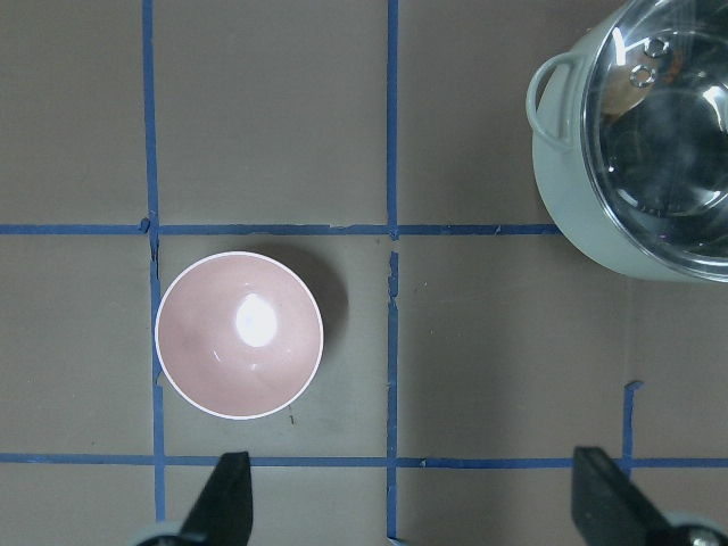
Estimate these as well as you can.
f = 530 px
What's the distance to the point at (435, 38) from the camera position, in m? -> approximately 0.509 meters
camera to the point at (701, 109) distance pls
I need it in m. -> approximately 0.468 meters
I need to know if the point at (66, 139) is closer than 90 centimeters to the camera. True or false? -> true
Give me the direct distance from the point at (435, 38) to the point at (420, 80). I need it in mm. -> approximately 42 millimeters
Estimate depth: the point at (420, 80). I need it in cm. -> approximately 51.3 centimeters
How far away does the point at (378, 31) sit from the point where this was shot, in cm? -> approximately 51.0 centimeters
